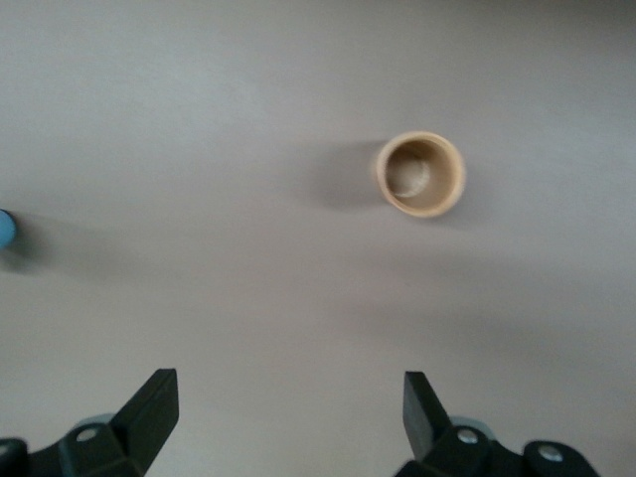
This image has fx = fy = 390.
The z-distance from the camera to the spot at pixel <429, 430> is 114 millimetres.
Between the spot at pixel <614, 415> and the spot at pixel <517, 56>, the nearer to the camera turns out to be the spot at pixel <517, 56>.
From where the picture was taken, the spot at pixel <614, 340> is about 517 millimetres away.
The spot at pixel <267, 397> is at a depth of 568 millimetres.
The estimated depth of the spot at pixel <252, 41> from the camera is 471 millimetres.
The actual distance between the spot at pixel <252, 41> and the spot at pixel <614, 415> is close to 705 millimetres.
Measured from the camera, the spot at pixel <603, 322> is 513 millimetres away.
